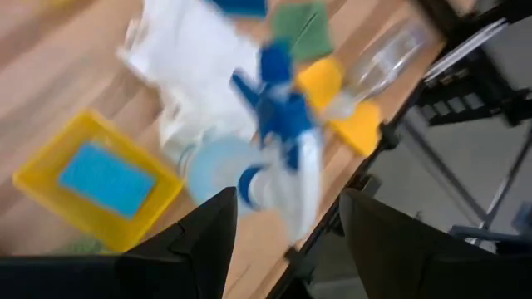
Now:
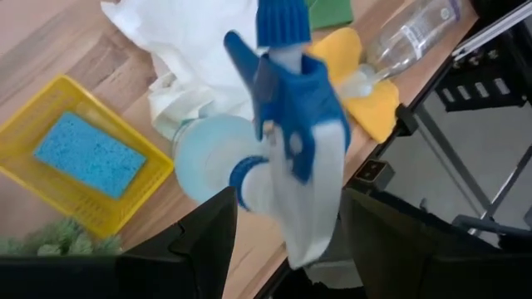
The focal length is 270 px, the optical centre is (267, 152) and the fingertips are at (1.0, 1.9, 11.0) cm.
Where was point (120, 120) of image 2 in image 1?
[133, 147]
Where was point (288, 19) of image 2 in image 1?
[281, 64]
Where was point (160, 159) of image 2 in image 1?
[168, 180]
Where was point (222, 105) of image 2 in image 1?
[222, 130]
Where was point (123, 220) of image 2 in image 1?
[137, 236]
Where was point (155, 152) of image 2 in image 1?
[164, 174]
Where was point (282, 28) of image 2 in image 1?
[276, 69]
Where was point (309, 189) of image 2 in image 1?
[297, 176]
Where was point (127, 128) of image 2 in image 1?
[140, 154]
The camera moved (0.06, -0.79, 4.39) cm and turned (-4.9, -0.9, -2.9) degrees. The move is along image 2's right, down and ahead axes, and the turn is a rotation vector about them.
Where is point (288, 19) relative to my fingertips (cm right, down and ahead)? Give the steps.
Match in image 1: (281, 64)
Lens distortion: small
Without the rotation = (281, 64) rotated by (4.9, 0.9, 2.9) degrees = (291, 39)
Disparity in y = 39 - 19 = 20 px
Pixels from centre = 39 - 152 = -113 px
Depth = (focal length × move down - pixels from centre × move ahead) / disparity = (270 × (-0.79) - (-113) × 4.39) / 20 = (-213.3 - (-496.07)) / 20 = 282.77 / 20 = 14.1 cm
Right of the camera = (x - centre x) × depth / focal length = (288 - 267) × 14.1 / 270 = 1.1 cm
Down from the camera = (y - centre y) × depth / focal length = (19 - 152) × 14.1 / 270 = -6.9 cm
From the fingertips = (right, down, depth) - fingertips = (1.1, -6.9, 14.1) - (1.0, 1.9, 11.0) = (0.1, -8.8, 3.1) cm
Between the fingers? no
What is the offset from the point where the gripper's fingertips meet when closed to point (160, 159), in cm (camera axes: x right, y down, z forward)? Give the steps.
Match in image 1: (168, 180)
Lens distortion: small, but the parallax is too slight for a reliable depth
Depth ≈ 33.3 cm
Right of the camera ≈ -13.3 cm
Down from the camera ≈ 1.0 cm
From the fingertips = (right, down, depth) - fingertips = (-13.3, 1.0, 33.3) - (1.0, 1.9, 11.0) = (-14.3, -0.9, 22.3) cm
Between the fingers? no
